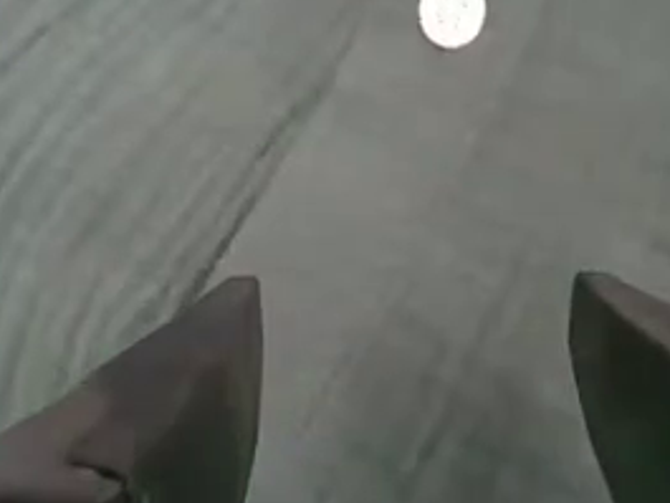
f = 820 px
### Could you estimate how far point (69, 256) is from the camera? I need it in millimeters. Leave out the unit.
145

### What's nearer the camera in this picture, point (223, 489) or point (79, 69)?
point (223, 489)

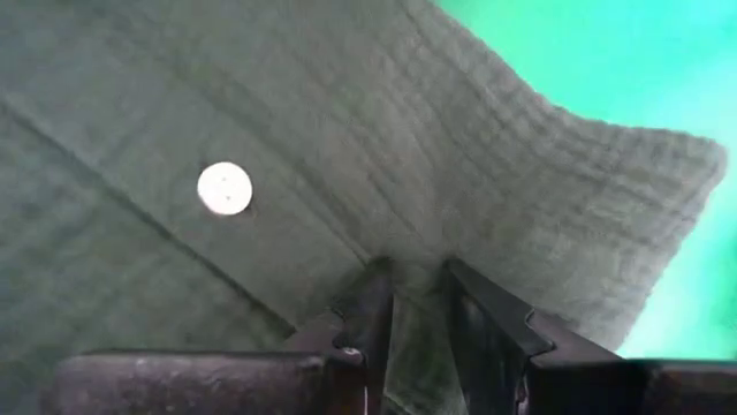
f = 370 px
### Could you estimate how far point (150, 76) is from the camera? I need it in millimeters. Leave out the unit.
92

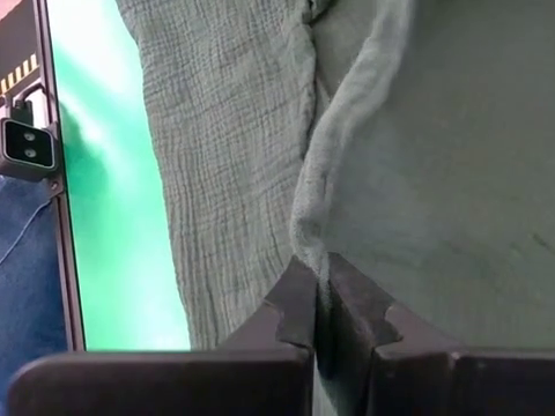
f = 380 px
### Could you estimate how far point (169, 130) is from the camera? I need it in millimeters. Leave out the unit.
306

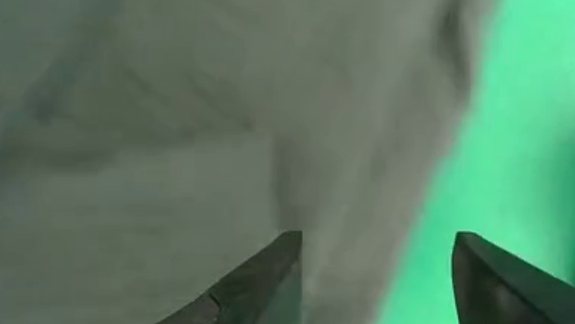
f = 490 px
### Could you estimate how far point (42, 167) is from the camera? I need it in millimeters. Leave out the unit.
172

